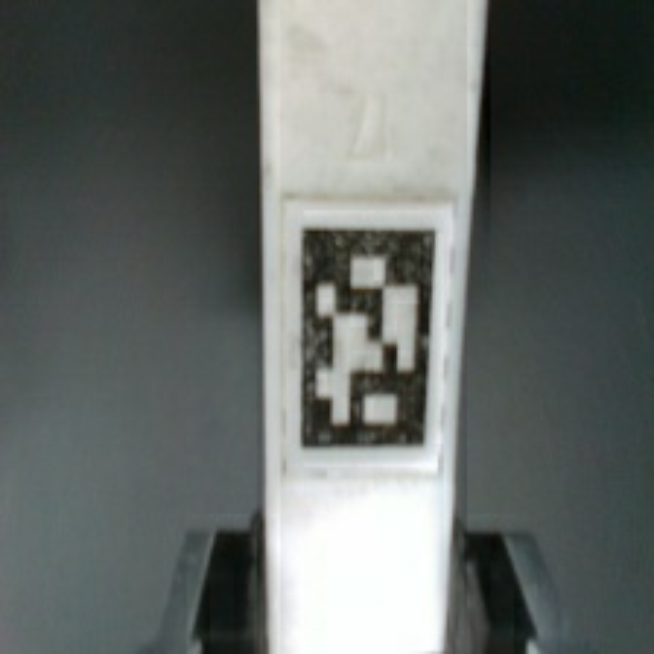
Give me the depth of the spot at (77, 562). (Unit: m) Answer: 0.14 m.
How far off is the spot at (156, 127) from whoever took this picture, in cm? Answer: 11 cm.
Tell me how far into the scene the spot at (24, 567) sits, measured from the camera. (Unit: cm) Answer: 13 cm.
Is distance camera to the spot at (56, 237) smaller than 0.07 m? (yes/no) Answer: No.
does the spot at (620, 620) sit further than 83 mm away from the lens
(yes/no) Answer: Yes.
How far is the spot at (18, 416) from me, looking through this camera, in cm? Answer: 12 cm.
